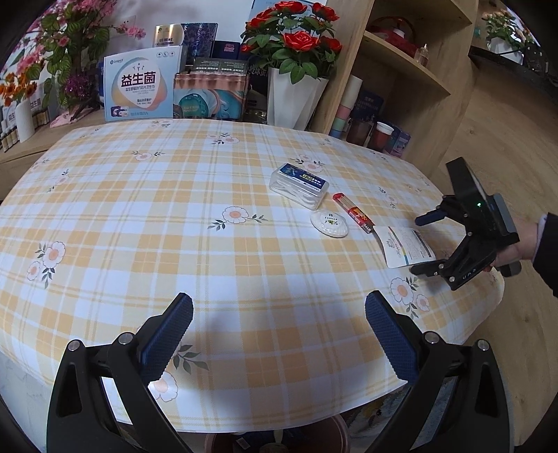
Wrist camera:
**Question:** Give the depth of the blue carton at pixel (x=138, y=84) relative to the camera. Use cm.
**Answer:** 42.1 centimeters

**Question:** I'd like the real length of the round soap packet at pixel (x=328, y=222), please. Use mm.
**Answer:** 52 millimeters

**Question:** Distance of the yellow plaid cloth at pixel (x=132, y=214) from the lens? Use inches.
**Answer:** 8.5 inches

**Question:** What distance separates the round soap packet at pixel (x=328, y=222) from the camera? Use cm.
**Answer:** 26.4 centimeters

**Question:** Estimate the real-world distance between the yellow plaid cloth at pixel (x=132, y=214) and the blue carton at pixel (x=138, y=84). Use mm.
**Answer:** 523 millimeters

